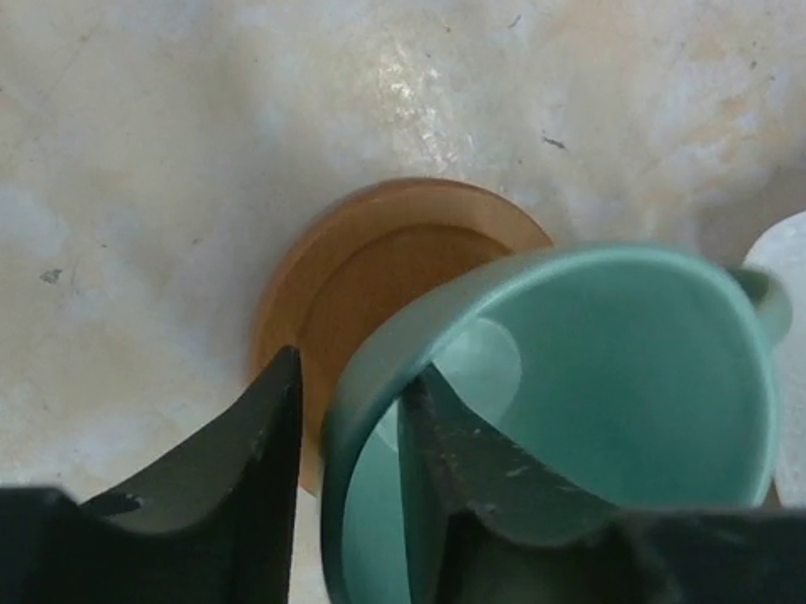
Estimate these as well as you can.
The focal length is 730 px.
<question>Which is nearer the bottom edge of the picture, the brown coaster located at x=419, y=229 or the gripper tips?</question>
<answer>The gripper tips.</answer>
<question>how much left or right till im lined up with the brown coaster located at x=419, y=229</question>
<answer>Right 1.7cm.</answer>
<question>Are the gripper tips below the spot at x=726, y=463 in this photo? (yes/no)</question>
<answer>No.</answer>
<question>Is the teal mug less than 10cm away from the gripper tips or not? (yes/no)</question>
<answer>Yes.</answer>
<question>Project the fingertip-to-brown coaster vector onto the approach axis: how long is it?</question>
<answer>4.2cm.</answer>
